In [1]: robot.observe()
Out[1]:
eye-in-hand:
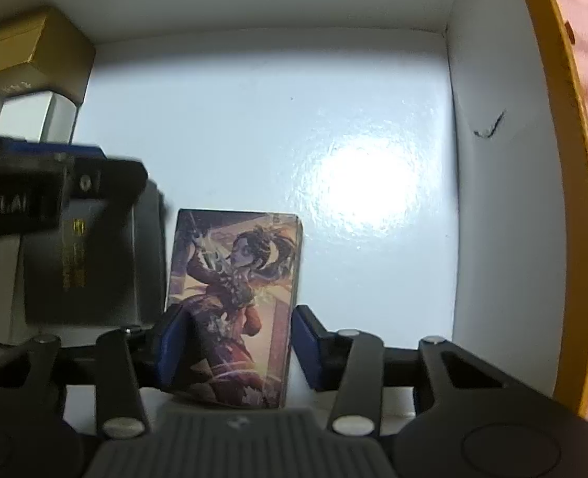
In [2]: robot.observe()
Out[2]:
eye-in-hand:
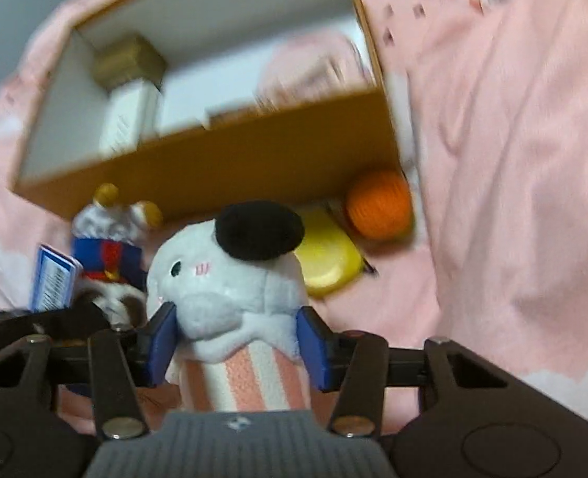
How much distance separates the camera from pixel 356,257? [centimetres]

about 26.2cm

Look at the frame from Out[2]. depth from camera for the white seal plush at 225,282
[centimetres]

about 13.6cm

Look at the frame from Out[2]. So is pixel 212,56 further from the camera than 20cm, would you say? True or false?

true

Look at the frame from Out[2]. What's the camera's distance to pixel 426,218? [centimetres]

about 23.7cm

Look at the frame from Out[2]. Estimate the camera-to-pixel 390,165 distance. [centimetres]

about 24.6cm

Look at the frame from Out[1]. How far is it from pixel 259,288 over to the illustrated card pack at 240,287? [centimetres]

about 0.7cm

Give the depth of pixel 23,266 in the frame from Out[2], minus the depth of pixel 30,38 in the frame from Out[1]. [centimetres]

14.1cm

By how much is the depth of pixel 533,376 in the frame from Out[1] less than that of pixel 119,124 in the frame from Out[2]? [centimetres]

27.2cm

